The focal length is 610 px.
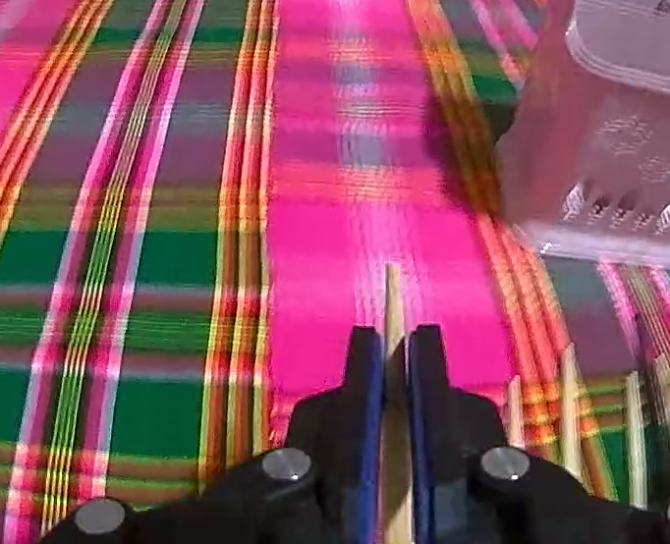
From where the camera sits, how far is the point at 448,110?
375 millimetres

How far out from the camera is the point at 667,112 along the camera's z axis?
0.234 m

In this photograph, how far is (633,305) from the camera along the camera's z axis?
0.932 feet

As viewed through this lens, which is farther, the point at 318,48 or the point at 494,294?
the point at 318,48

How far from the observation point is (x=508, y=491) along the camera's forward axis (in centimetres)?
7.5

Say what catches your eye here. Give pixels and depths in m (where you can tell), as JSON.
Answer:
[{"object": "table", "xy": [165, 201], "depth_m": 0.299}, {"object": "wooden chopstick", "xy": [396, 496]}]

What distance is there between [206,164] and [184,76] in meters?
0.088

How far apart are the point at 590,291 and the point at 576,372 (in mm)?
53

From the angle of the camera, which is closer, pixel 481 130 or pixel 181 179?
pixel 181 179

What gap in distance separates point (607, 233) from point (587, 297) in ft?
0.127

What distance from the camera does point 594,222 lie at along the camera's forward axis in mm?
292

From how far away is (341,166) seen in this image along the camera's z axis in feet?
1.081

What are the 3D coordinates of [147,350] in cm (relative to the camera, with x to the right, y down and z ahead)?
(-7.9, 3.4, 24.6)

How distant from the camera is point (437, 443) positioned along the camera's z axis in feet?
0.283

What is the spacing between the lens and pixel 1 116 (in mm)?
327

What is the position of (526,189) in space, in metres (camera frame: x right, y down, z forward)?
(0.098, -0.042, 0.298)

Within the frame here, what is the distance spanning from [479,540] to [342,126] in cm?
30.6
